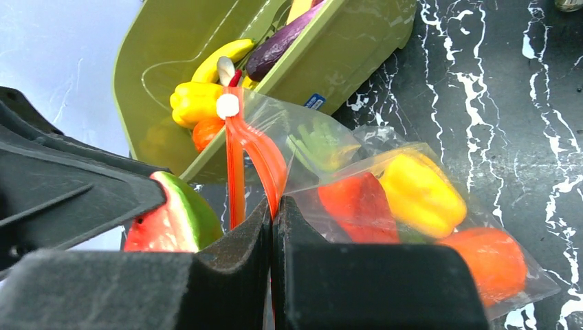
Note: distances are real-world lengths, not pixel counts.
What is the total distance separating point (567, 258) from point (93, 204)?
1.184 feet

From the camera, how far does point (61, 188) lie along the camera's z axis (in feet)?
0.480

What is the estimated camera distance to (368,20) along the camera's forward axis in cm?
27.1

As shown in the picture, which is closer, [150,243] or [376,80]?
[150,243]

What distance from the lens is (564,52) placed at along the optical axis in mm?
277

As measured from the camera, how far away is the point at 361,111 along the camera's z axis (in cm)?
38.5

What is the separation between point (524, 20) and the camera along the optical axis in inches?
11.72

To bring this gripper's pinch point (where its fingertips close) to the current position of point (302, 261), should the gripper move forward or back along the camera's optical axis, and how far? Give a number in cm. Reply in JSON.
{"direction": "back", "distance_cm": 11.0}

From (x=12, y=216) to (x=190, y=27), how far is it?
396 millimetres

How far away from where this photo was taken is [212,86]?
432mm

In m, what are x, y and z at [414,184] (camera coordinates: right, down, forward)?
(0.114, 0.015, 0.278)

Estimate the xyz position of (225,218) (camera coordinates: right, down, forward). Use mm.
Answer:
(-111, 85, 495)

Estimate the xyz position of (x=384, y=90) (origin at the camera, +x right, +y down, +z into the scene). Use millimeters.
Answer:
(116, -97, 371)

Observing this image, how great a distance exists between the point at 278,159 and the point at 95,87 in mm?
724

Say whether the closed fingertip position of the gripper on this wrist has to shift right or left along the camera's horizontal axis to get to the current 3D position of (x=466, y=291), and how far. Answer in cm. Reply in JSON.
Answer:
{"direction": "right", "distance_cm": 2.7}

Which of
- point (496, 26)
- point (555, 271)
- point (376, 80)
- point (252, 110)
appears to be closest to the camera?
point (252, 110)

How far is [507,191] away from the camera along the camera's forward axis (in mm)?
287

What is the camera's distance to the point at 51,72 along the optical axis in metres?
0.624

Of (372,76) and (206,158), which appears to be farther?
(372,76)

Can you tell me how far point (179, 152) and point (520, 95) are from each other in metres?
0.404

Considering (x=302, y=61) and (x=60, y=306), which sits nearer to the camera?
(x=60, y=306)

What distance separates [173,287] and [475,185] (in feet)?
1.102

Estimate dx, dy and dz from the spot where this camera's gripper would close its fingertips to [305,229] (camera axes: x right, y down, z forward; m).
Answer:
(0.013, 0.003, -0.051)

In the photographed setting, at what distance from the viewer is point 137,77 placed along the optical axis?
17.42 inches

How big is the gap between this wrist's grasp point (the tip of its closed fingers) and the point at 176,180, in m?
0.054

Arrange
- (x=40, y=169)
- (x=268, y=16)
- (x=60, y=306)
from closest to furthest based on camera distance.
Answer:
(x=60, y=306), (x=40, y=169), (x=268, y=16)

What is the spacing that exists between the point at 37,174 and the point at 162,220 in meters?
0.065
